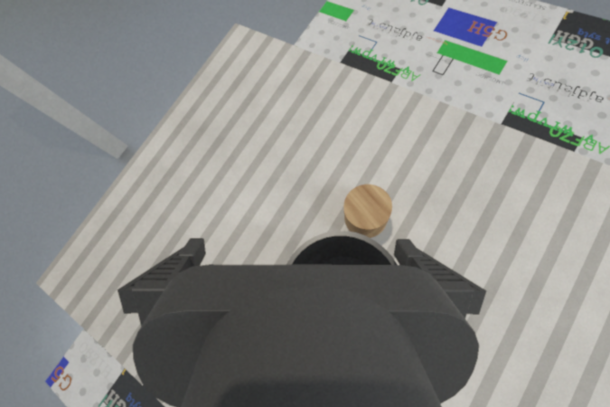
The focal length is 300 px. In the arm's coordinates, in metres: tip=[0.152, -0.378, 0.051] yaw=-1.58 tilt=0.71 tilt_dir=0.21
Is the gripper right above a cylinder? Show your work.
Cylinder: pixel (367, 210)
Where the gripper would land, going straight down: (319, 269)
Error right in the image ≈ 0.044 m
Error up in the image ≈ 0.042 m
Image right, in the arm's axes = (cos(yaw), sin(yaw)) = (cos(-1.58), sin(-1.58)) = (-0.009, -1.000)
Image up, in the arm's axes = (-sin(yaw), cos(yaw)) = (1.000, -0.009)
Move = error right × image right + error up × image up = 0.044 × (-0.009, -1.000) + 0.042 × (1.000, -0.009) = (0.042, -0.044) m
Goal = tip + move = (0.152, -0.378) + (0.042, -0.044) = (0.194, -0.422) m
Length of the move = √(0.042² + (-0.044)²) = 0.061 m
Lined up (within 0.02 m)? 0.061 ≥ 0.02, so no
